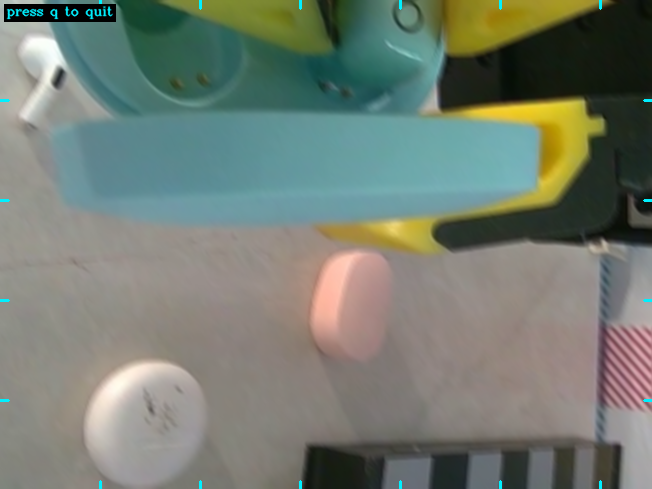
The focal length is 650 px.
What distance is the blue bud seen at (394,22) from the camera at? 8.4cm.
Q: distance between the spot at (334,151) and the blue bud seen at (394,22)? 3.0cm.
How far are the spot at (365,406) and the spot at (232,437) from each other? 9.4cm.
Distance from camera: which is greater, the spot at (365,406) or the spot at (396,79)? The spot at (365,406).
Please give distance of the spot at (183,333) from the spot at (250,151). 24.4cm.
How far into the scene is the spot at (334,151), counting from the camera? 6.3cm.
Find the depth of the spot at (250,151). 6.2cm.
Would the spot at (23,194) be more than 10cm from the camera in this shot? Yep.
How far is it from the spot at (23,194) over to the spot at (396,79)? 20.0cm.
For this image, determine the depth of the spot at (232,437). 31.0cm.
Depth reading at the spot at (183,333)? 29.4cm.
